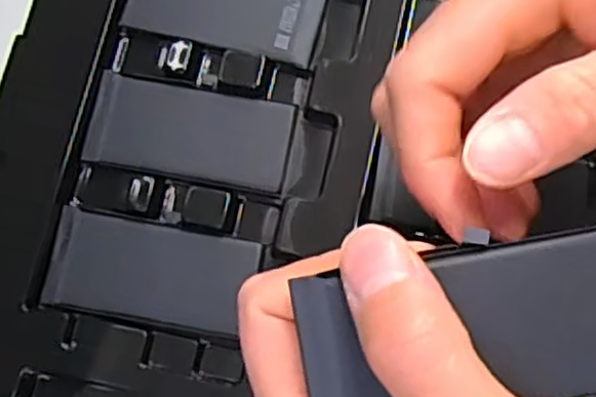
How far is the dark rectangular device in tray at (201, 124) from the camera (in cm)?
27.7
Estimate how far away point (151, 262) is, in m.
0.266
